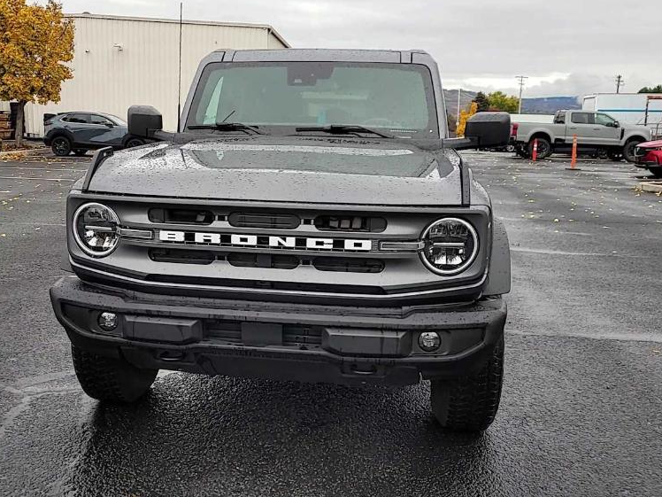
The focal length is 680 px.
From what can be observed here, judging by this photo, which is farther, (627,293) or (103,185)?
(627,293)

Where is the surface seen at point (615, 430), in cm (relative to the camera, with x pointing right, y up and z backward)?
(142, -91, -349)

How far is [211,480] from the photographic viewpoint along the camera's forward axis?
2.83m

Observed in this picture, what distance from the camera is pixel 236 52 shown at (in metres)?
4.56

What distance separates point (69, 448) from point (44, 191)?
11.8 metres

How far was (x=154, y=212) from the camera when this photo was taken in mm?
2706

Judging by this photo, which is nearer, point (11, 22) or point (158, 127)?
point (158, 127)

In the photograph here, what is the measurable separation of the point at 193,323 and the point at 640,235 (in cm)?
895

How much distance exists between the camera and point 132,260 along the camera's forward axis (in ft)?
8.94

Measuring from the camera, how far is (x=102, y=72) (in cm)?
3482

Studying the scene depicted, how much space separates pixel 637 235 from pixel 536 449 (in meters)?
7.65

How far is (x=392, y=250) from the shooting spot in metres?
2.61

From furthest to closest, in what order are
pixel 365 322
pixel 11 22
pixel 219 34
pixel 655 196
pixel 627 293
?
pixel 219 34 > pixel 11 22 > pixel 655 196 > pixel 627 293 > pixel 365 322

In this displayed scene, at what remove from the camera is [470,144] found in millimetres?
3968

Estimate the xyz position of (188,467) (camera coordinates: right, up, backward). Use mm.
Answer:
(-613, -944, -2929)

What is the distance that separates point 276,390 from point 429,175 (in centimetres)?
164

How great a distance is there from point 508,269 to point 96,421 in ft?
6.86

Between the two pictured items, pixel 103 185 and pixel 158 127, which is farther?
pixel 158 127

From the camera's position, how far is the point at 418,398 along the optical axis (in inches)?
148

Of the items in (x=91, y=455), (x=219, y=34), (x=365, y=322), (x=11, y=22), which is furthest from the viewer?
(x=219, y=34)

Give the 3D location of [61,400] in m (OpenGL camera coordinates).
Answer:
(-1.43, -0.81, -3.56)

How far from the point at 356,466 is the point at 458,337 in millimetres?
845

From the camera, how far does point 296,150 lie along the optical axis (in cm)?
329
